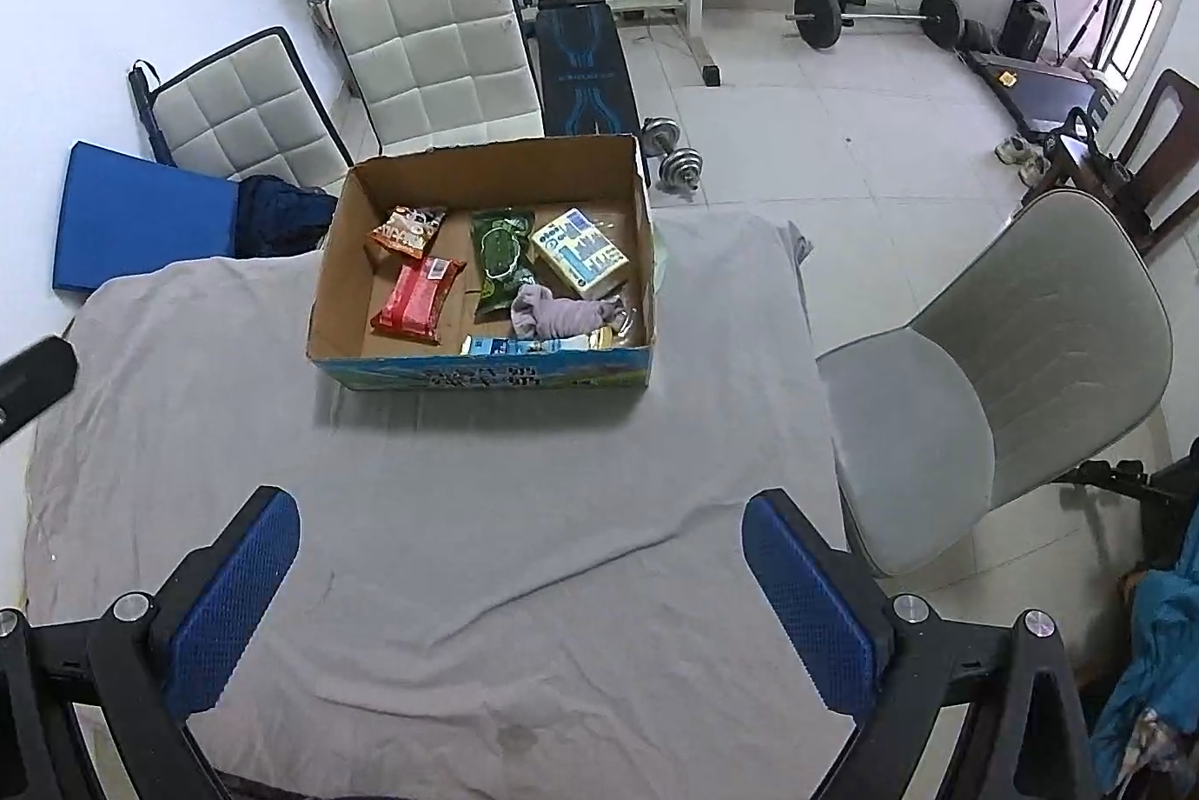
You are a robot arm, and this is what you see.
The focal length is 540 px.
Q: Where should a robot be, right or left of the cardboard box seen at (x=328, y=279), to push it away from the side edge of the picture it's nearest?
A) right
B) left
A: B
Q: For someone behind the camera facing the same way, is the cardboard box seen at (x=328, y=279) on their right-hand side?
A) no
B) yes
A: A
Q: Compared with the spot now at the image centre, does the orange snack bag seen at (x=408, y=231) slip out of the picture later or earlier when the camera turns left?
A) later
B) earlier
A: A
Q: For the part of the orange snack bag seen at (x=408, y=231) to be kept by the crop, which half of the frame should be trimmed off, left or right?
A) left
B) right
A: B
